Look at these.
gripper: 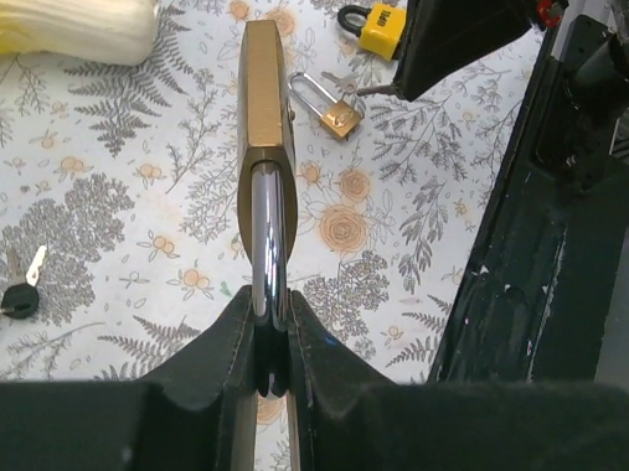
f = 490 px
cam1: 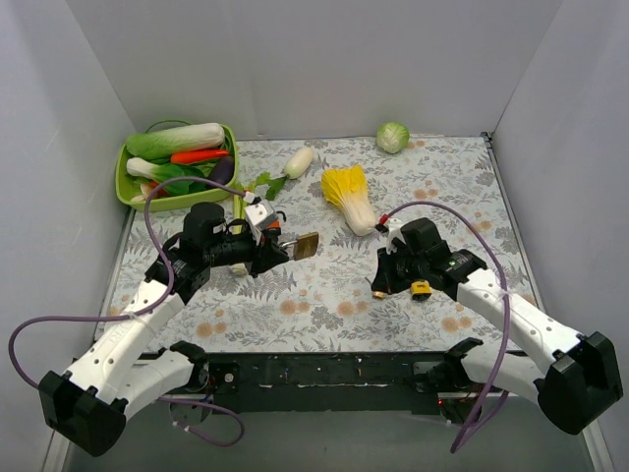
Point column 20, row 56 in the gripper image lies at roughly 38.1 centimetres from the camera.
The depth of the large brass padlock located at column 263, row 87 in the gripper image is 12.5 centimetres.
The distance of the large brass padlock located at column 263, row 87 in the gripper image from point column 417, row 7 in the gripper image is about 19.7 centimetres.
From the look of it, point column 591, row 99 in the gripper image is 47.8 centimetres from the camera.
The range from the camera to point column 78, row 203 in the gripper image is 35.6 centimetres.
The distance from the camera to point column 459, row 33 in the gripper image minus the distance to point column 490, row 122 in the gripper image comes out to -18.9 centimetres.
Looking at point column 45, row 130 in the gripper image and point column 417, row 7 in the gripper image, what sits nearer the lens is point column 417, row 7 in the gripper image.
